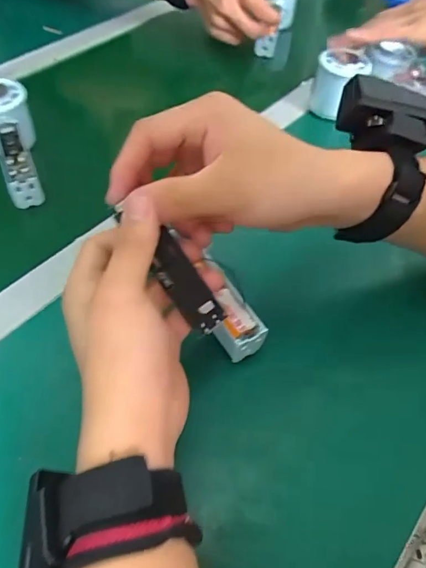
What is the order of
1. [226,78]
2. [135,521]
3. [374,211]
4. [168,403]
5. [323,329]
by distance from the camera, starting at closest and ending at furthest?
1. [135,521]
2. [168,403]
3. [374,211]
4. [323,329]
5. [226,78]

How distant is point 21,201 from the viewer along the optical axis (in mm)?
417

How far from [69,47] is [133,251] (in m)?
0.581

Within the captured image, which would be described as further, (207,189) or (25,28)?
(25,28)

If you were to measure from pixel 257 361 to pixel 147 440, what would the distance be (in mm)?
148

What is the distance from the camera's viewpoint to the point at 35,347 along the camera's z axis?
317 mm

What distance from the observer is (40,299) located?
14.25 inches

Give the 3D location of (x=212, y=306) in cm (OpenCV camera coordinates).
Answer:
(0.0, 1.4, 25.6)

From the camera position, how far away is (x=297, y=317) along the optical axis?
0.374 metres

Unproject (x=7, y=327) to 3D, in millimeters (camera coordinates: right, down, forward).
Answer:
(-170, 37, 345)

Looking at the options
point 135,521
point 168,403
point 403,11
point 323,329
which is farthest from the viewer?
point 403,11

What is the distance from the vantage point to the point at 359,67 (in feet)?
1.634

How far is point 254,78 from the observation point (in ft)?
2.507

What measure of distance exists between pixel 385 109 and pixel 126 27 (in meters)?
0.578

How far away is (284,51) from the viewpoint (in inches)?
29.65

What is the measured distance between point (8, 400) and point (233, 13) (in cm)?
54.0

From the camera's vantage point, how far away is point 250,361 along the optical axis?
32.7 centimetres

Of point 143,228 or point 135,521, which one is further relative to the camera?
point 143,228

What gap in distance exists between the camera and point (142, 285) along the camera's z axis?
8.29 inches

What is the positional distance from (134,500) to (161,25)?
0.726 metres

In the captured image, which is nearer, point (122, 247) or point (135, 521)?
point (135, 521)

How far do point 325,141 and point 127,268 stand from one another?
1.372ft

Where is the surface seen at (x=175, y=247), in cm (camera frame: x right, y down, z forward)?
(-2.2, -2.1, 25.5)
